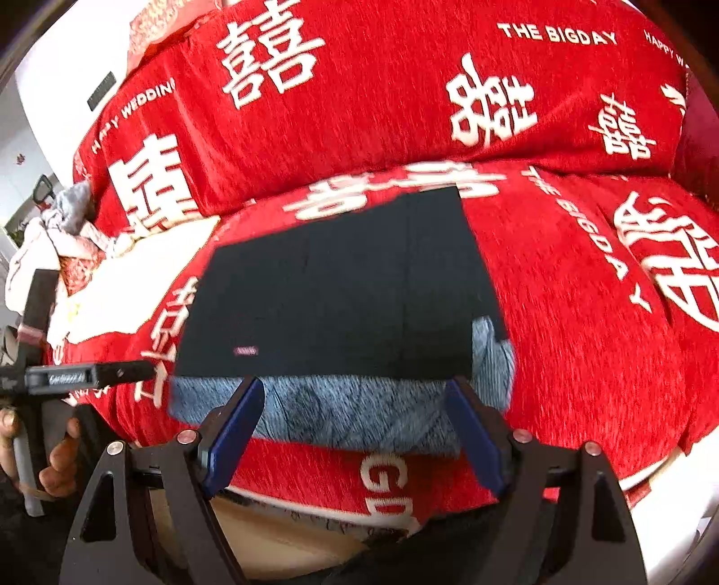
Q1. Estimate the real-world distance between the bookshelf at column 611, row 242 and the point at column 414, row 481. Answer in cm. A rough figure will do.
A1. Not in frame.

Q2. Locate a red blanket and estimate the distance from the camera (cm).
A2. column 584, row 315, 17 centimeters

